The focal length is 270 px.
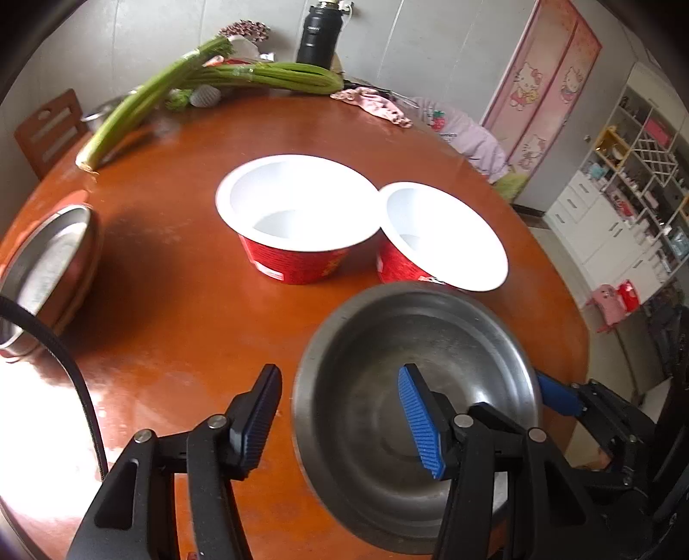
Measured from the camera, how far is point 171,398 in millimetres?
122

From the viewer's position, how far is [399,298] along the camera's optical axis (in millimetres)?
144

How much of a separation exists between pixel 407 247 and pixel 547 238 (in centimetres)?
291.9

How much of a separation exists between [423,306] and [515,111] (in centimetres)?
189.9

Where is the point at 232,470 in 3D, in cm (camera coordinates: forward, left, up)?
(6.1, 3.2, -4.9)

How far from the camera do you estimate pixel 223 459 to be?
0.200 ft

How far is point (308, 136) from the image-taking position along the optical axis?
13.05 inches

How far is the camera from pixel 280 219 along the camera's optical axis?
20.6cm

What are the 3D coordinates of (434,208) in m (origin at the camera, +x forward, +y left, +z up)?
(0.209, -0.080, 0.080)

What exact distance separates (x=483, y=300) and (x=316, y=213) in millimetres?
168

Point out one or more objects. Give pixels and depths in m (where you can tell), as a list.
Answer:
- pink cloth (374, 103): 0.459 m
- black flask (318, 34)
- steel bowl (387, 344): 0.154 m
- red dish (43, 258)

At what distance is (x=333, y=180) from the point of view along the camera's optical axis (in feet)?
0.633

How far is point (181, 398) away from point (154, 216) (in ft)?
0.566

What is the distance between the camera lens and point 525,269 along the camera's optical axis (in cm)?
26.9

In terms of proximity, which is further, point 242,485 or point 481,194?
point 481,194

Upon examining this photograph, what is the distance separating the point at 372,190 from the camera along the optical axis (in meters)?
0.176

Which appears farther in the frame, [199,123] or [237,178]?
[199,123]

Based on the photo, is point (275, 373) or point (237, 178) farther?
point (237, 178)
